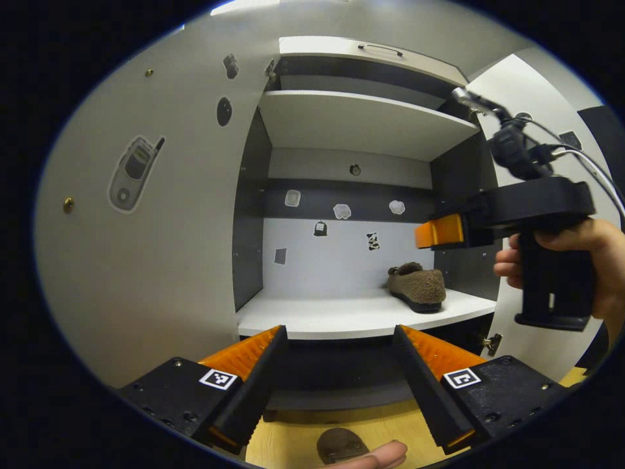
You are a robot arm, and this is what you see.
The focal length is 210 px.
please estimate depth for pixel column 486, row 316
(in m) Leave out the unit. 0.282
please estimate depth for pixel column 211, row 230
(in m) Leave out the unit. 0.204
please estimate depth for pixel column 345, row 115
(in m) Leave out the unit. 0.375
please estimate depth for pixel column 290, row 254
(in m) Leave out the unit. 0.534
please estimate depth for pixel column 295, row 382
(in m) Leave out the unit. 0.343
